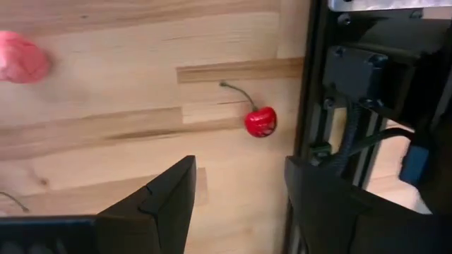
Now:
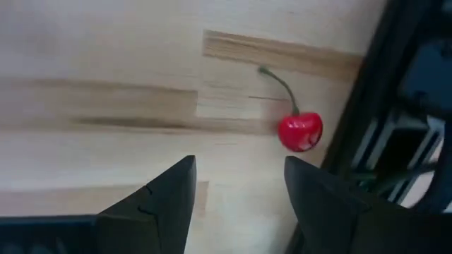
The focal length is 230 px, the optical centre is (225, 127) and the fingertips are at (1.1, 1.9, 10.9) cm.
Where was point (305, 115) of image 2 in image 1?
[262, 110]
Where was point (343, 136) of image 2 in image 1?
[301, 120]
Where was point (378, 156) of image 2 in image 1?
[329, 132]
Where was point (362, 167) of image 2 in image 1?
[320, 142]
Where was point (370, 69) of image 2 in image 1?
[308, 67]
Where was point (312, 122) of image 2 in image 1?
[267, 114]
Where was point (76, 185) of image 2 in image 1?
[114, 180]
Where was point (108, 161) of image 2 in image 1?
[131, 161]
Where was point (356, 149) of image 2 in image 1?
[309, 129]
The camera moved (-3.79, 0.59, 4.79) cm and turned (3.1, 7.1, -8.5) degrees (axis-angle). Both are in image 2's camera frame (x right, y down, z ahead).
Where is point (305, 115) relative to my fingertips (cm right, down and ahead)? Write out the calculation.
In image 1: (262, 110)
Lens distortion: small
Without the rotation = (262, 110) rotated by (-3.1, -7.1, 8.5) degrees = (234, 126)
Parallax in x = 234 - 305 = -71 px
Pixels from centre = 234 - 225 = 9 px
Depth = (focal length * move right - pixels from centre * move ahead) / parallax = (230 * (-3.79) - 9 * 4.79) / (-71) = (-871.7 - 43.11) / (-71) = -914.81 / (-71) = 12.9 cm
Right of the camera = (x - centre x) * depth / focal length = (305 - 225) * 12.9 / 230 = 4.5 cm
Down from the camera = (y - centre y) * depth / focal length = (115 - 127) * 12.9 / 230 = -0.7 cm
Offset = (right, down, depth) - fingertips = (4.5, -0.7, 12.9) - (1.1, 1.9, 10.9) = (3.4, -2.6, 2.0) cm
Between the fingers? no
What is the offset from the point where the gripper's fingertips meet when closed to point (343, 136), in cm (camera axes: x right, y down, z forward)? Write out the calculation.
In image 1: (301, 120)
Lens distortion: small
Without the rotation = (301, 120) rotated by (-3.1, -7.1, 8.5) degrees = (270, 141)
Parallax in x = 270 - 343 = -73 px
Pixels from centre = 270 - 225 = 45 px
Depth = (focal length * move right - pixels from centre * move ahead) / parallax = (230 * (-3.79) - 45 * 4.79) / (-73) = (-871.7 - 215.55) / (-73) = -1087.25 / (-73) = 14.9 cm
Right of the camera = (x - centre x) * depth / focal length = (343 - 225) * 14.9 / 230 = 7.6 cm
Down from the camera = (y - centre y) * depth / focal length = (136 - 127) * 14.9 / 230 = 0.6 cm
Offset = (right, down, depth) - fingertips = (7.6, 0.6, 14.9) - (1.1, 1.9, 10.9) = (6.5, -1.3, 4.0) cm
Between the fingers? no
